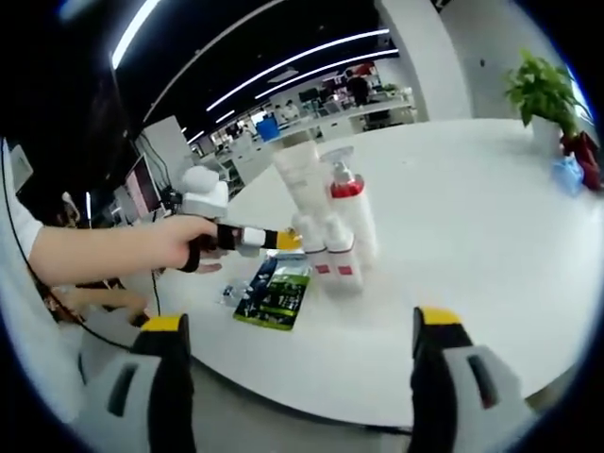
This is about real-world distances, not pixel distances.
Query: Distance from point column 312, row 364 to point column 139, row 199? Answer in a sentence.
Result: The distance from point column 139, row 199 to point column 312, row 364 is 899 millimeters.
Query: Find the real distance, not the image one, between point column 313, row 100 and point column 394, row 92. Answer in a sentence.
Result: The 3D distance between point column 313, row 100 and point column 394, row 92 comes to 1979 millimeters.
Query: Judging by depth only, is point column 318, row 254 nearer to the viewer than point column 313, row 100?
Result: Yes.
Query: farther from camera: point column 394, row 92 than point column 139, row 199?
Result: Yes.
